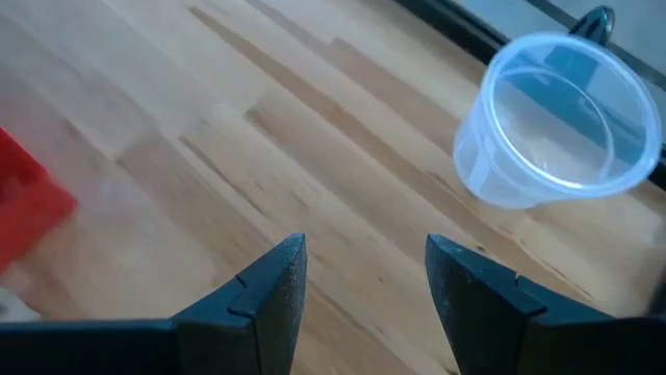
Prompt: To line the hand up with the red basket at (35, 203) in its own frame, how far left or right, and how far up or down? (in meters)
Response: 0.19 m to the left / 0.02 m down.

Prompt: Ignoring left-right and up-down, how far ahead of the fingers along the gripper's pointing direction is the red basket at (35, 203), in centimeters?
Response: 8 cm.

